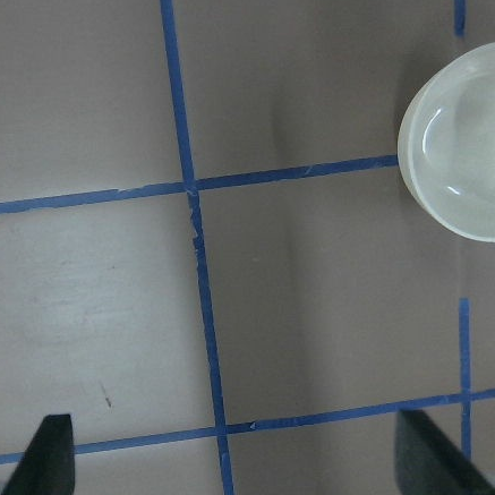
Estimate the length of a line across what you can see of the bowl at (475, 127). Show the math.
Actual size ≈ 14.2 cm
Opposite edges: (473, 50), (473, 238)
Size in pixels = 238 - 50 = 188 px
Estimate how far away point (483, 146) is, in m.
0.46
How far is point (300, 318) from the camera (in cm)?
48.7
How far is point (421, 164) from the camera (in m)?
0.46
